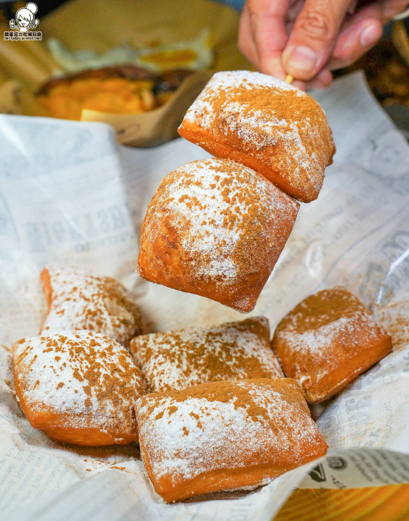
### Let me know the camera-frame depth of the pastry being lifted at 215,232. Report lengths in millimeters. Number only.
223

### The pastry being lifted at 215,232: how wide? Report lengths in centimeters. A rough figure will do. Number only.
5

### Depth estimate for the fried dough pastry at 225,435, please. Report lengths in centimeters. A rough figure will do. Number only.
23

